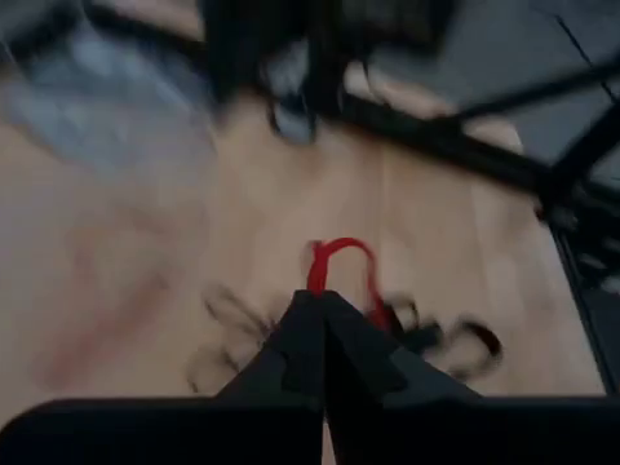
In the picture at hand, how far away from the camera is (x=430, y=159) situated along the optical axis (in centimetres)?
60.6

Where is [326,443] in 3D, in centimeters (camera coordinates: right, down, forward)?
(1.2, 15.9, 31.4)

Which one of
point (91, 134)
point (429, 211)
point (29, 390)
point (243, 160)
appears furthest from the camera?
point (429, 211)

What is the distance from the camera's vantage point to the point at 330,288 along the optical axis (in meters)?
0.407

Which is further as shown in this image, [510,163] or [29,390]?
[510,163]

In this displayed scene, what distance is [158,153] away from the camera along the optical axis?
1.474ft

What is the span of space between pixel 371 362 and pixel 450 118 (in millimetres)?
560

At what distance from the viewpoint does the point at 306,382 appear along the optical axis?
61mm

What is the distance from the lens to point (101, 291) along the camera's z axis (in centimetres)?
33.1

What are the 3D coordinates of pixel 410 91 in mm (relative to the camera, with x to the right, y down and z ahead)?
(169, -240, 722)

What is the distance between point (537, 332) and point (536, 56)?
345.4 cm

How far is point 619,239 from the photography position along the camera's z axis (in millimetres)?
656

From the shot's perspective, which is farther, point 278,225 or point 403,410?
point 278,225

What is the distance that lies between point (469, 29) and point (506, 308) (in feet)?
10.938

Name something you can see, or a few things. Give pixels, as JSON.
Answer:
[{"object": "thin red rubber band", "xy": [335, 262]}]

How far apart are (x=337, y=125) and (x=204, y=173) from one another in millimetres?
223

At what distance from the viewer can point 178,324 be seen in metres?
0.334

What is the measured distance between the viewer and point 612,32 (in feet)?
12.434
